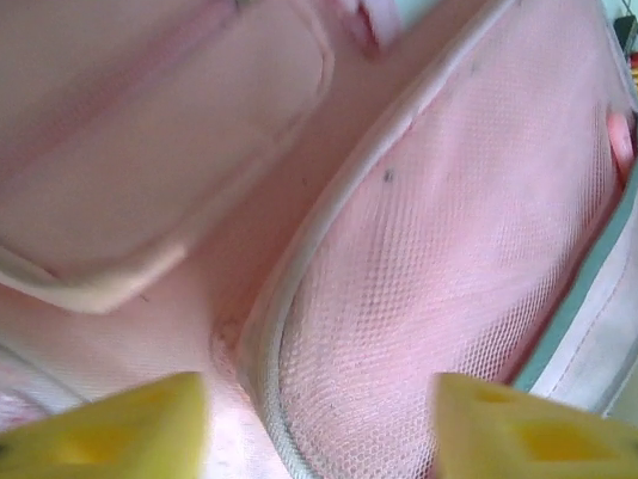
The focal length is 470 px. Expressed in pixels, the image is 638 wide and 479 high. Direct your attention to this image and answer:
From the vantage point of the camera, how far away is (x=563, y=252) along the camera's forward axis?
0.610ft

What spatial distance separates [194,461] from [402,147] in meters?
0.10

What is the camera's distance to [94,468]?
0.06m

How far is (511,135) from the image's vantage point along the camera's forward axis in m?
0.17

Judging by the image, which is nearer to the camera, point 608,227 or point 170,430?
point 170,430

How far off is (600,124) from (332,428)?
6.66 inches

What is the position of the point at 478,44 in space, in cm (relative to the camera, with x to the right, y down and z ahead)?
(5.4, -6.6, 15.9)

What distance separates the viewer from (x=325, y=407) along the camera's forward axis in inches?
5.12

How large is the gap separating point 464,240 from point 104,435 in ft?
0.39

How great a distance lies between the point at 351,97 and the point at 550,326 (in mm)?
112

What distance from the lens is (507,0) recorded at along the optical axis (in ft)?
0.55

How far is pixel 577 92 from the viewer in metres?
0.19

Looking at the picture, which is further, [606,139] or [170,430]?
[606,139]

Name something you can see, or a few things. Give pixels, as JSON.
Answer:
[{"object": "net side pocket", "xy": [455, 258]}]

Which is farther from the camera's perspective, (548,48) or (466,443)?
(548,48)

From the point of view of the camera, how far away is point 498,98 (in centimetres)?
16.4

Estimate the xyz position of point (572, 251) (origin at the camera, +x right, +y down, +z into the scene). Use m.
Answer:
(0.101, 0.005, 0.189)

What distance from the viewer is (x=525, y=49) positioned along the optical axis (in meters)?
0.17
